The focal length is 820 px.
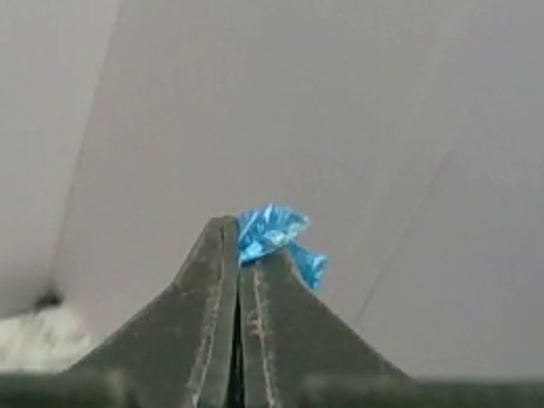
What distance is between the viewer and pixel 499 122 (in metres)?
0.61

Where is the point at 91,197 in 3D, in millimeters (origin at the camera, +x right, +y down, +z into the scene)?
(-216, -8, 976)

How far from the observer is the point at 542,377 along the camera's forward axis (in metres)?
0.61

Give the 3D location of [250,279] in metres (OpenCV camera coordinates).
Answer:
(-0.003, 0.010, 0.113)

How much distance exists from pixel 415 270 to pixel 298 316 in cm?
58.8

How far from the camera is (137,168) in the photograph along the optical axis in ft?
2.98

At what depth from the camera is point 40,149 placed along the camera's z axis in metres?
0.93

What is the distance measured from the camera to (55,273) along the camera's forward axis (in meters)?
1.05

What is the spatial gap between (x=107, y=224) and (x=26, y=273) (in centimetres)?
14.9

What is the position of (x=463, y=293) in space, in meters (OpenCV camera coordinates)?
(0.147, 0.068, 0.647)

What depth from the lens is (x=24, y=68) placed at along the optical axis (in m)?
0.85

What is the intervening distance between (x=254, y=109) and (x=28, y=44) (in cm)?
25.6

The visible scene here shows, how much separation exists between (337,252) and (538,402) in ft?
2.28

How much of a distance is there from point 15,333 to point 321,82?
48.4 cm

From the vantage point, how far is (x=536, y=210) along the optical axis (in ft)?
1.96

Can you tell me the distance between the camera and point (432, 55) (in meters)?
0.64

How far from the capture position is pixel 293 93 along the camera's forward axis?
0.74m
